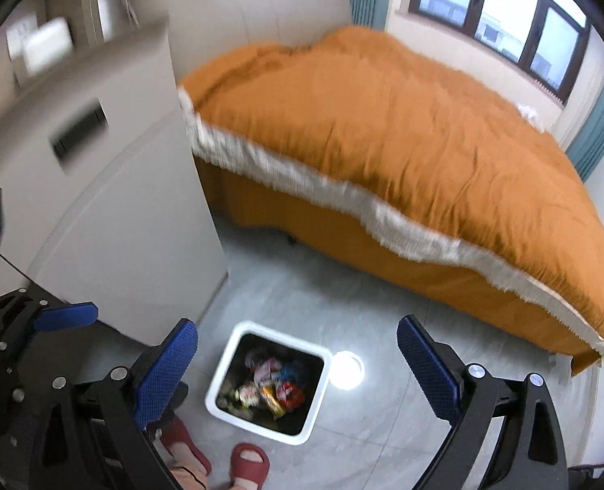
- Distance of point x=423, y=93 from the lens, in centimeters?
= 72.1
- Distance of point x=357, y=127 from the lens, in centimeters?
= 49.7
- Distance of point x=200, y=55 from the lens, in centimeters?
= 46.2
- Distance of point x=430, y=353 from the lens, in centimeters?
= 7.9
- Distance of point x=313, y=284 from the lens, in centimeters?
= 85.6
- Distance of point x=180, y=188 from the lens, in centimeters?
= 40.1
